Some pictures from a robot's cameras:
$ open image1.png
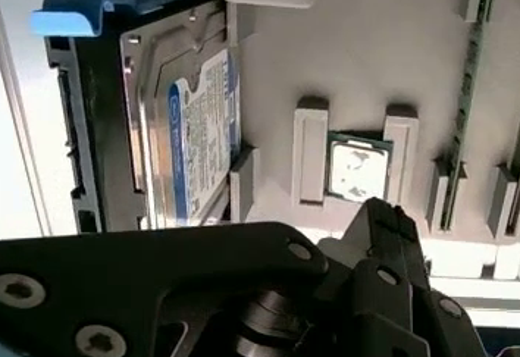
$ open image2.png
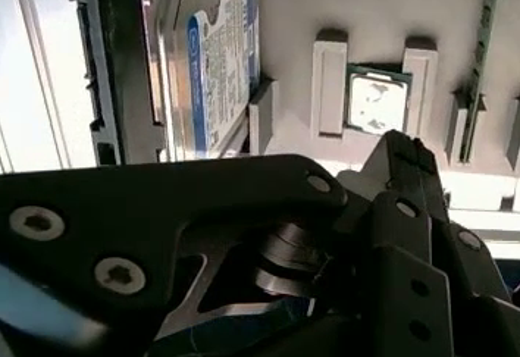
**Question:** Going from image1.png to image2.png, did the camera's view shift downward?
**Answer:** yes

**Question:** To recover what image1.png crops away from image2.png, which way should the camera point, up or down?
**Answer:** down

